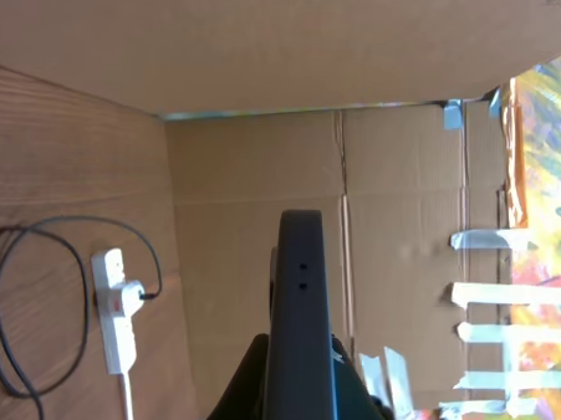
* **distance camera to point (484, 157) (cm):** 96.9
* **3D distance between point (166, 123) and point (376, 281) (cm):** 66.4
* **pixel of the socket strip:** (116, 323)
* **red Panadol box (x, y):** no red Panadol box in view
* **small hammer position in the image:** not visible
